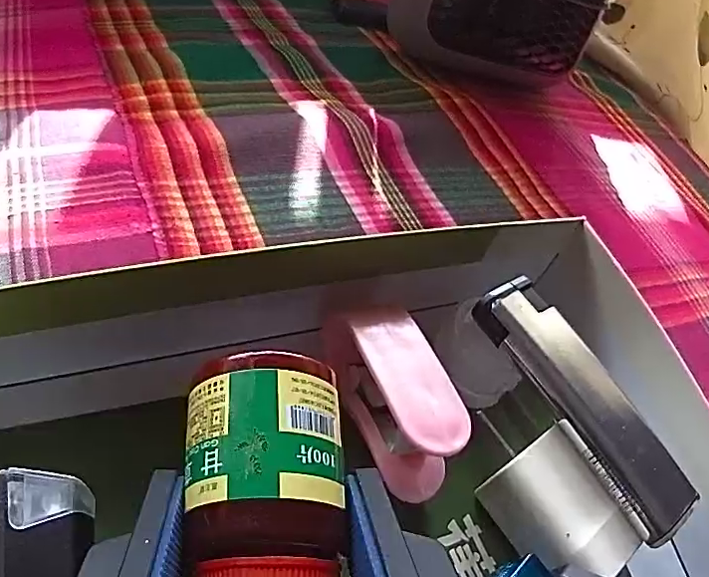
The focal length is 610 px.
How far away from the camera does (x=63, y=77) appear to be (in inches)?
8.69

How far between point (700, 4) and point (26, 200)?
1.876 feet

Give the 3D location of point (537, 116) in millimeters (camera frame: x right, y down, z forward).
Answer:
(102, -95, 320)

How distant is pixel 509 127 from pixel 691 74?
1.085ft

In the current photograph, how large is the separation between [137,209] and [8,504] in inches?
4.47

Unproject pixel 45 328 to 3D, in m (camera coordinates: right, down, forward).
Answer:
(-0.066, 0.008, 0.120)

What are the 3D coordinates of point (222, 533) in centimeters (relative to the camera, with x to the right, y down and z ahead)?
(-2.2, 4.2, 9.8)

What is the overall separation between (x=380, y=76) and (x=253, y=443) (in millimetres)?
229

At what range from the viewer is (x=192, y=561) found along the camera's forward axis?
10.1 centimetres

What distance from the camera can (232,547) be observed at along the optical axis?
3.81 inches

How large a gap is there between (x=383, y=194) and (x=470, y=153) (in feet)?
0.205

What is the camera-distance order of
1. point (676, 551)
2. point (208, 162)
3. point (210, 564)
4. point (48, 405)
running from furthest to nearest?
point (208, 162) > point (676, 551) > point (48, 405) > point (210, 564)

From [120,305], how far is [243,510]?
5.4 centimetres

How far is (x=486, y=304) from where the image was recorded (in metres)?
0.158

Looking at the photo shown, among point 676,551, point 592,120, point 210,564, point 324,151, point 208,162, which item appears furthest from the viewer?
point 592,120

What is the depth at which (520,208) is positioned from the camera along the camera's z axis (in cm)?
25.0

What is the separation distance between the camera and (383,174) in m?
0.234

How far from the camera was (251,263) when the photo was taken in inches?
5.37

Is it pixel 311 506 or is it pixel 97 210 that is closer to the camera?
pixel 311 506

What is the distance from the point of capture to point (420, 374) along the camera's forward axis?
141 millimetres

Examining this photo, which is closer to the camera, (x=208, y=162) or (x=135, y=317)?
(x=135, y=317)

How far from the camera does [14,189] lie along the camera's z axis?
0.173 meters

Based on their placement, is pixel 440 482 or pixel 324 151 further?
pixel 324 151
